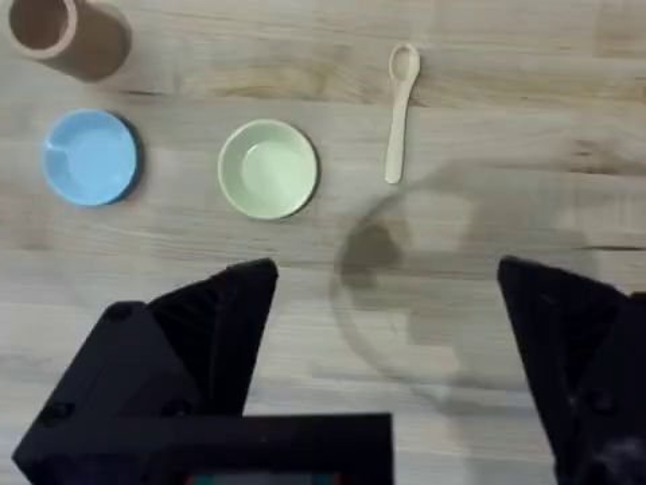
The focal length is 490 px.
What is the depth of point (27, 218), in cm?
41.5
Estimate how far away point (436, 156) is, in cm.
39.4
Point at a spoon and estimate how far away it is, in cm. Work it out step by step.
Location: (399, 111)
Endpoints: (400, 181), (405, 44)
Span in pixels = sqrt((405 - 400)^2 + (181 - 44)^2) = 137 px
Physical span: about 10.8 cm
Depth = focal length * physical span / span in pixels = 490 * 10.8 / 137 = 38.6 cm
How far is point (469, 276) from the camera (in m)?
0.397
